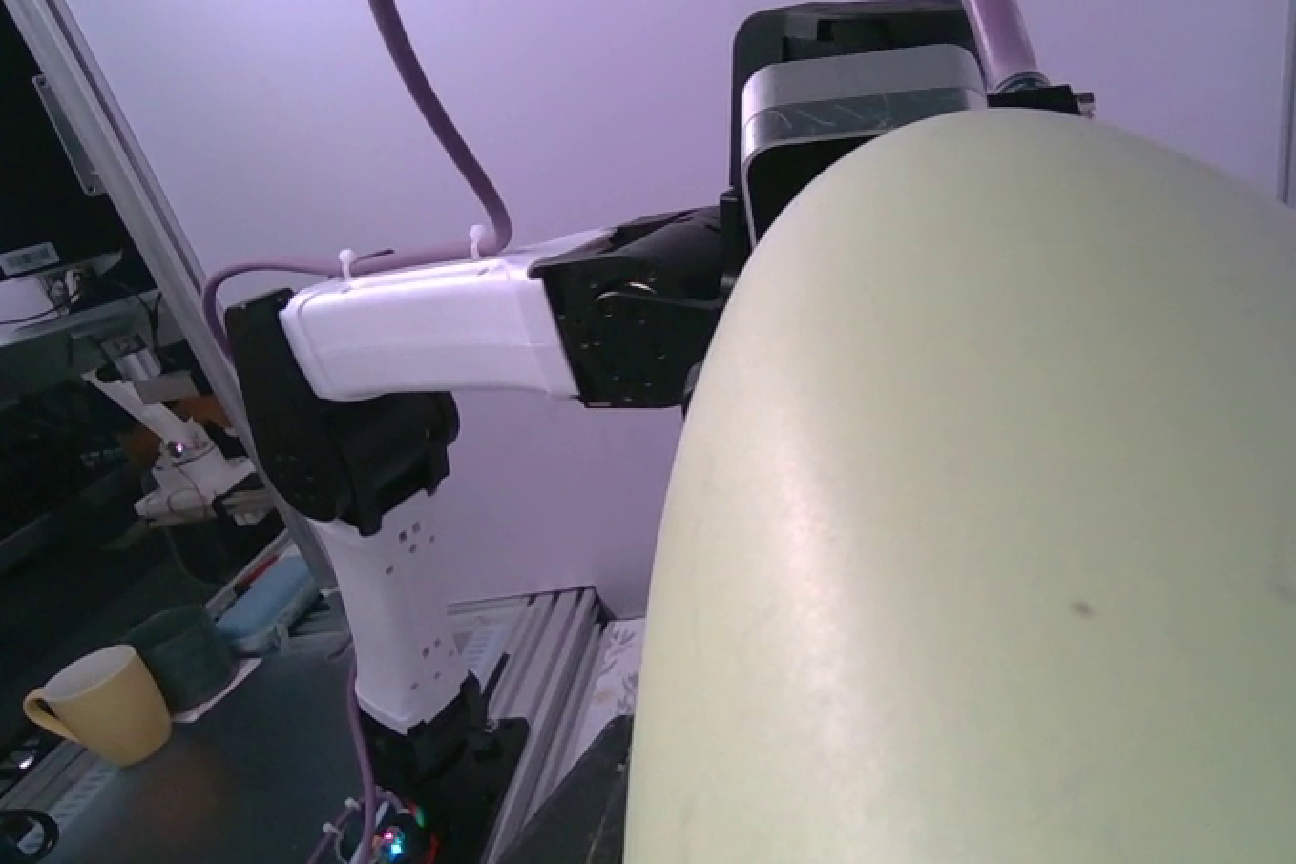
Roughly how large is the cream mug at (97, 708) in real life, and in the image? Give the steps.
True size ≈ 11.8 cm
Endpoints: (69, 665), (133, 761)
Size in the image = sqrt((133 - 69)^2 + (761 - 665)^2) = 115 px
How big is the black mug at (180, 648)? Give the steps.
True size ≈ 10.7 cm
Endpoints: (157, 614), (211, 695)
Size in the image = sqrt((211 - 157)^2 + (695 - 614)^2) = 97 px
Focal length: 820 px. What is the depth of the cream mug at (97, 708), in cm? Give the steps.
Distance = focal length * true size / size in the image = 820 * 11.8 / 115 = 84.1 cm
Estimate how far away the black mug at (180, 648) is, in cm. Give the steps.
Distance = focal length * true size / size in the image = 820 * 10.7 / 97 = 90.5 cm
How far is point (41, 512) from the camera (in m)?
3.37
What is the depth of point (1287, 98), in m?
0.66
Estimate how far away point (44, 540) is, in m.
3.28
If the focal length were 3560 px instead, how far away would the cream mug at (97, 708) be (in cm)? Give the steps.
Distance = focal length * true size / size in the image = 3560 * 11.8 / 115 = 365.3 cm
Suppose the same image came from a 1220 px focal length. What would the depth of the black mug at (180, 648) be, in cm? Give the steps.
Distance = focal length * true size / size in the image = 1220 * 10.7 / 97 = 134.6 cm
